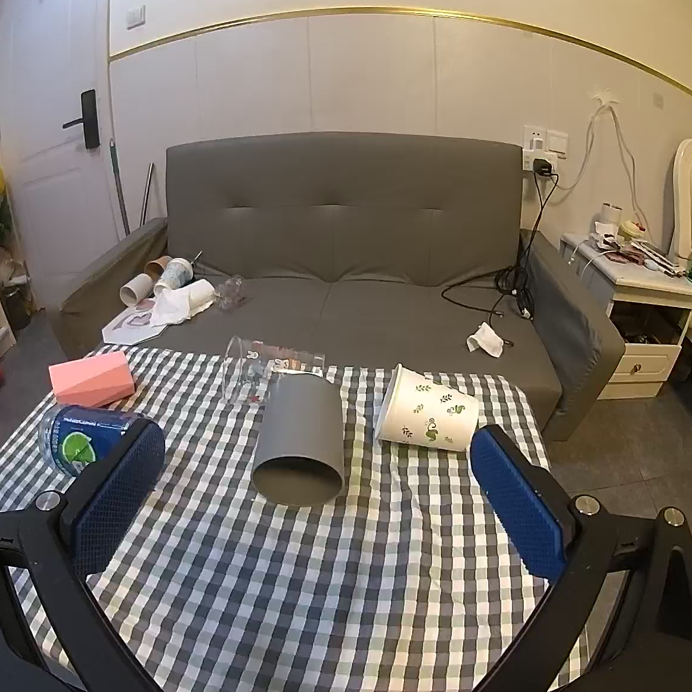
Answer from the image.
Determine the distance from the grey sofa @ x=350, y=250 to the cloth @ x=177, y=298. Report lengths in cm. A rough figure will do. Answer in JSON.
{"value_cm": 52}

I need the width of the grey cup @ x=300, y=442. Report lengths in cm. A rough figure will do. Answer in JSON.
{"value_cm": 7}

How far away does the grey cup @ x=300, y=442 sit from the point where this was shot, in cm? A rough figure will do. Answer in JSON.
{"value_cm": 25}

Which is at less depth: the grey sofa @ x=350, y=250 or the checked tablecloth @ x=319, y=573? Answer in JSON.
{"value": "checked tablecloth"}

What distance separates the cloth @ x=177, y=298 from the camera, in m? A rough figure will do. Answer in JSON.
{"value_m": 0.95}

